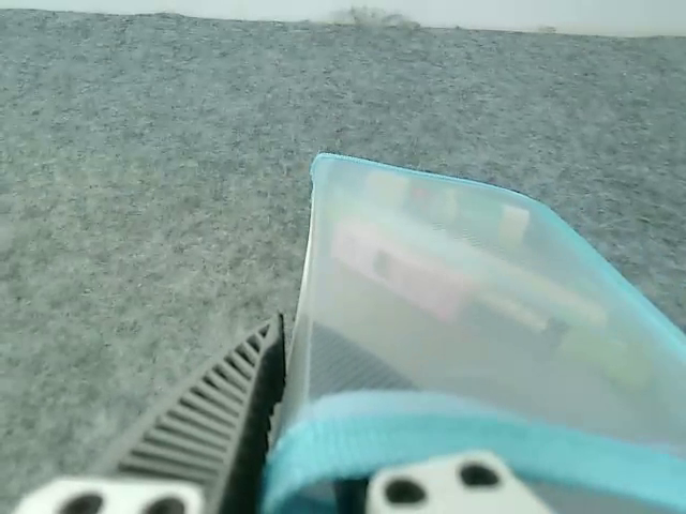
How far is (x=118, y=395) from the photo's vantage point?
187mm

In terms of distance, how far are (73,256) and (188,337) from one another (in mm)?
72

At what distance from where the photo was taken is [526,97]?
318 mm

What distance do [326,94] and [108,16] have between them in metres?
0.186

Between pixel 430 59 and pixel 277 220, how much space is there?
186 millimetres

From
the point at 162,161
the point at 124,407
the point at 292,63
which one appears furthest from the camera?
the point at 292,63

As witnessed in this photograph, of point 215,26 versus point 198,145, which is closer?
point 198,145

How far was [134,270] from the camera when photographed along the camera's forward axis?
220 millimetres

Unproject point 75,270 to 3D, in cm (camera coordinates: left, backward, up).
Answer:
(12.1, -21.9, -0.5)

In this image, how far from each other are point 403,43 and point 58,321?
288mm

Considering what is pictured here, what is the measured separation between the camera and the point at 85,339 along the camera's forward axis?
7.85 inches

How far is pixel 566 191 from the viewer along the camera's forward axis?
10.44 inches

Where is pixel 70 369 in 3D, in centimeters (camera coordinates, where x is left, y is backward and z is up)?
(10.8, -19.2, -4.4)

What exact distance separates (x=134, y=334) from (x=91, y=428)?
3.9cm

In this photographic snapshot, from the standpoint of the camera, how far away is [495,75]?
1.095 feet

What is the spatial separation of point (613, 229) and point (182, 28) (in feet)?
1.029

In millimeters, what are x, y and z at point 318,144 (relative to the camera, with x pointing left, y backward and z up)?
(14, -274, 66)

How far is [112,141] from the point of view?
0.270 meters

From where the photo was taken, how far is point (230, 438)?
85 millimetres

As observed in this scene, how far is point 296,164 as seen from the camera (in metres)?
0.262

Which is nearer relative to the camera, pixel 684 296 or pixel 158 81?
pixel 684 296

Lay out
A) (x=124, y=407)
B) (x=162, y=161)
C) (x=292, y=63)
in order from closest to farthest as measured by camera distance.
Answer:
(x=124, y=407) < (x=162, y=161) < (x=292, y=63)

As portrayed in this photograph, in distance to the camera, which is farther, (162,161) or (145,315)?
(162,161)
